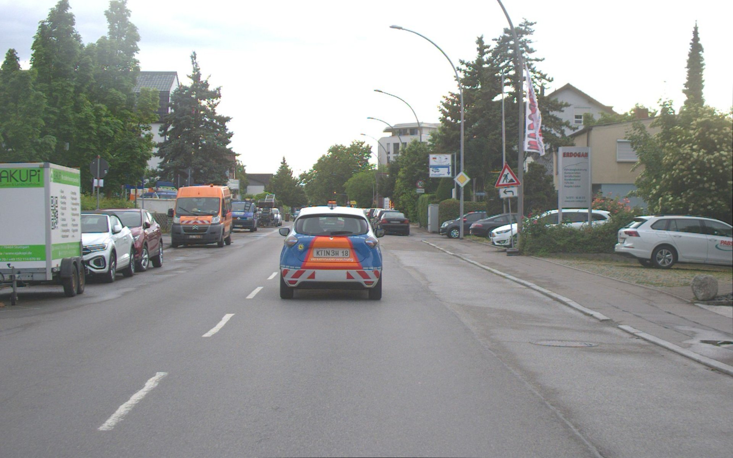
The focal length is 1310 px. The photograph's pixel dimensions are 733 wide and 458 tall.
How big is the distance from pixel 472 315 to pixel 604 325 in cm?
195

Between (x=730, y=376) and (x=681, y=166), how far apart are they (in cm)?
2987

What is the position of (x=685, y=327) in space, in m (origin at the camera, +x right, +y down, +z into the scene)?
(4.53, 1.44, 18.39)

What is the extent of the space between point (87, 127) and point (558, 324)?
29632 mm

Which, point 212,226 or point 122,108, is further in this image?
point 122,108

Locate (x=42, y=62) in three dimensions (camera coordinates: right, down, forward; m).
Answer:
(-11.54, -5.77, 46.96)

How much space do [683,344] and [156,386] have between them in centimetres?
731

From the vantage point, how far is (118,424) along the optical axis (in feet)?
30.1

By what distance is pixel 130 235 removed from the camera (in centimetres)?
2851

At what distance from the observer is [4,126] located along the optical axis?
109 feet

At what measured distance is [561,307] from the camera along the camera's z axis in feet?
70.8

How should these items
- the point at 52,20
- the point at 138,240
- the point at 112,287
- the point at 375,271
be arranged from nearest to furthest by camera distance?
the point at 375,271 < the point at 112,287 < the point at 138,240 < the point at 52,20

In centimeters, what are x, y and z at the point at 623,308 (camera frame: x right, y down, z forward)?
(420, 136, 2115)

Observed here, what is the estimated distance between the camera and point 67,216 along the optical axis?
22.5m

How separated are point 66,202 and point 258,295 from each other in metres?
3.69

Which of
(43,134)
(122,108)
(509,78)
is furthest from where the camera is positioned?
(509,78)

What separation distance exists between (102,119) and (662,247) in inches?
801

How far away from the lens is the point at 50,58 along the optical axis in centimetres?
4631

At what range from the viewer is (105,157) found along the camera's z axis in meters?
46.6

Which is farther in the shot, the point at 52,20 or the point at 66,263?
the point at 52,20

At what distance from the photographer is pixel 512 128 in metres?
74.7

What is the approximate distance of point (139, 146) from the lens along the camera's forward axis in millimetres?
54773
